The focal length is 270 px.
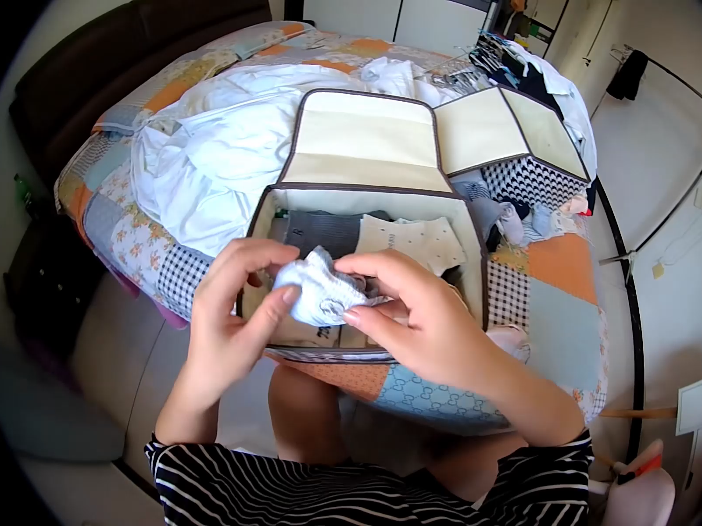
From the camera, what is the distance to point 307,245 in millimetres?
317

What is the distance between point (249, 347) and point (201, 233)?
1.070ft

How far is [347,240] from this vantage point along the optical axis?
0.335 m

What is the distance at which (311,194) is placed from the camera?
1.095 feet

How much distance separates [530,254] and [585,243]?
246 millimetres

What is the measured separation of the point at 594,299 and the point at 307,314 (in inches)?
24.61

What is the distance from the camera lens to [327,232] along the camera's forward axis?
1.108 feet

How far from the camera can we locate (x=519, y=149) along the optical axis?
38.7cm

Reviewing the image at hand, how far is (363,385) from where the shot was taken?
1.212 feet

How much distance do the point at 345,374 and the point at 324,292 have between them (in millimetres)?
230

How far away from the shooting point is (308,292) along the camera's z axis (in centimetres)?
19.1

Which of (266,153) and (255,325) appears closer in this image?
(255,325)

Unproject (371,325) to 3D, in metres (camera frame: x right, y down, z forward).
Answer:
(0.014, 0.044, 0.185)

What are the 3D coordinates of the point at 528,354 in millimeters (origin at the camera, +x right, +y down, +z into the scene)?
(259, 139, 318)

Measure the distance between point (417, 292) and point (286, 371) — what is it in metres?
0.331

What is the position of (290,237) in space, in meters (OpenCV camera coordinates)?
(-0.071, -0.030, 0.311)

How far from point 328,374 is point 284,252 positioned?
0.261 meters

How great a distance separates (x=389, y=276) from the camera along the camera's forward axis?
0.180 m

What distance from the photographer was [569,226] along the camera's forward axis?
52.0cm
